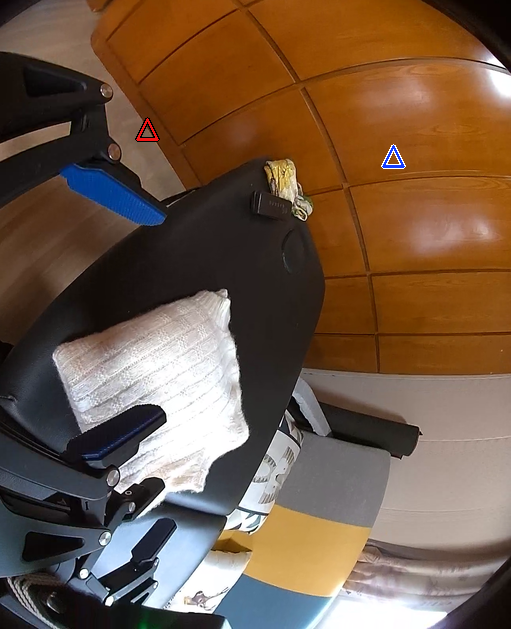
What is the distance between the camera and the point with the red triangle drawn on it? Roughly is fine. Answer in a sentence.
The camera sees the point with the red triangle drawn on it at a depth of 0.78 m.
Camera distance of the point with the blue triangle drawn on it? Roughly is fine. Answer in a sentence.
The distance from the camera to the point with the blue triangle drawn on it is 0.56 m.
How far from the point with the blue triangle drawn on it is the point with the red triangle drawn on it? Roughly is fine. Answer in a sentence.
From the point with the red triangle drawn on it to the point with the blue triangle drawn on it it is 1.00 m.
